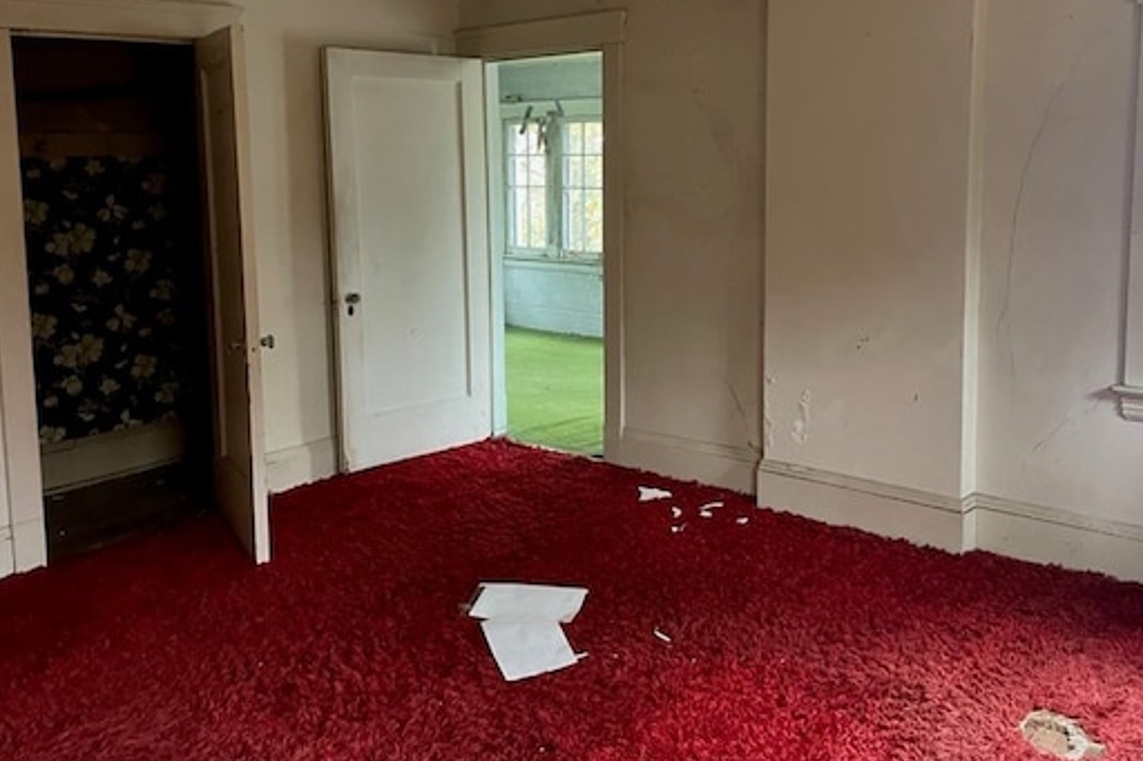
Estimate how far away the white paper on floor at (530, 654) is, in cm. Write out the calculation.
Edges: (490, 652), (579, 653)
Real size ≈ 27.3 cm
Size in pixels = √((579 − 490)² + (653 − 652)²) = 89 px
Focal length ≈ 980 px
Depth = focal length × real size / size in pixels = 980 × 27.3 / 89 = 300.6 cm
